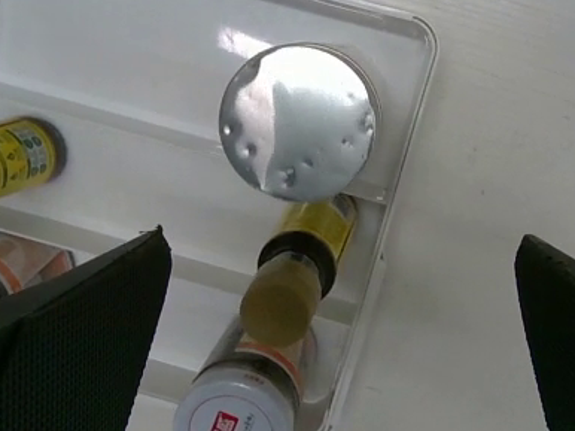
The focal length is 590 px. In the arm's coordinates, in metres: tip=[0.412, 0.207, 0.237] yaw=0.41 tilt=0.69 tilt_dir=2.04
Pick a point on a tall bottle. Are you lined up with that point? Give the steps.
Tall bottle: at (323, 230)
Going straight down, the gripper lands at: (357, 190)
Error right in the image ≈ -0.020 m
Error up in the image ≈ -0.034 m
Image right, in the arm's axes = (cos(yaw), sin(yaw)) = (cos(0.41), sin(0.41)) = (0.917, 0.399)
Image up, in the arm's axes = (-sin(yaw), cos(yaw)) = (-0.399, 0.917)
Move = error right × image right + error up × image up = -0.020 × (0.917, 0.399) + (-0.034) × (-0.399, 0.917) = (-0.005, -0.039) m
Goal = tip + move = (0.412, 0.207) + (-0.005, -0.039) = (0.407, 0.168) m
Length of the move = √((-0.005)² + (-0.039)²) = 0.039 m
Lined up (within 0.02 m)? 0.039 ≥ 0.02, so no
